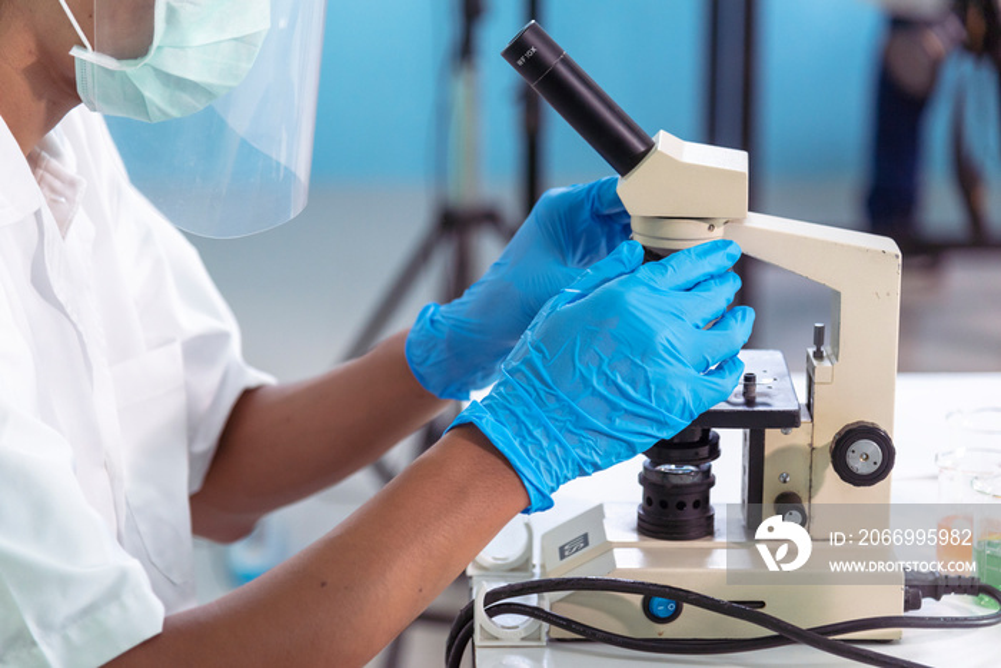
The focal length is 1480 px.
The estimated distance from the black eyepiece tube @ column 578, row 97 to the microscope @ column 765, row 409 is twenty centimetres.
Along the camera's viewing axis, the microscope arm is eighty-four centimetres out.
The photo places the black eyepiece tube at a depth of eighty-three centimetres.
